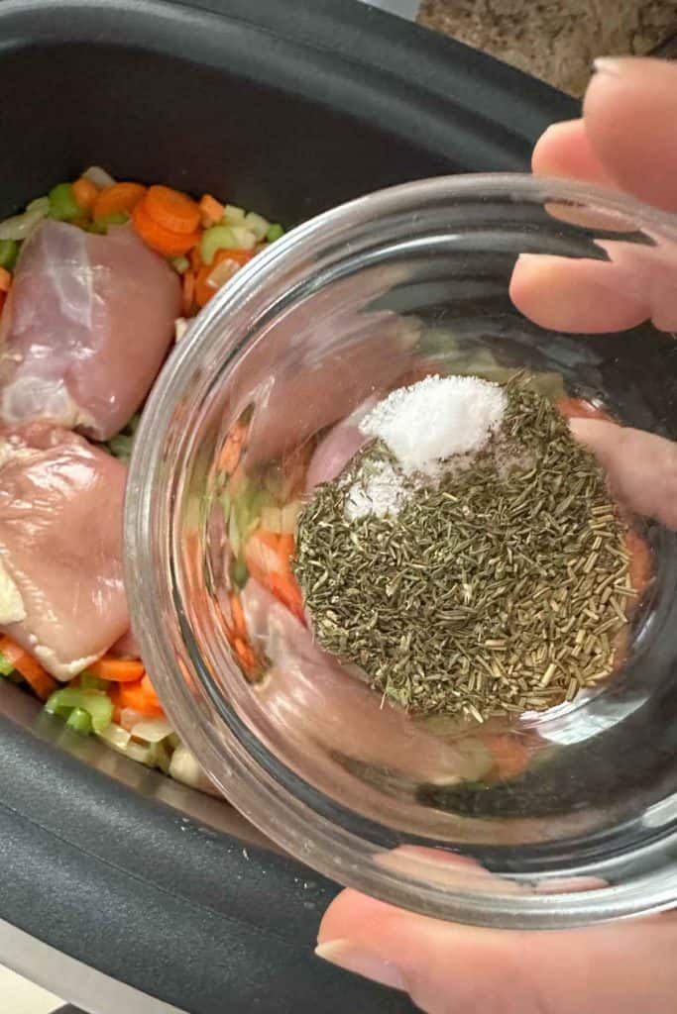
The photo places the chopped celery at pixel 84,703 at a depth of 51.8 centimetres.
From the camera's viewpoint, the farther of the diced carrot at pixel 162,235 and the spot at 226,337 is the diced carrot at pixel 162,235.
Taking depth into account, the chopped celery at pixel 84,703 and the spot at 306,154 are 18.9 centimetres apart.
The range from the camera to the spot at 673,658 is 46.7 centimetres.
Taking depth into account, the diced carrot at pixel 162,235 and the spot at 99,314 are 3.4 centimetres apart.
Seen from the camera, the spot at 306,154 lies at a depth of 52.8 centimetres.
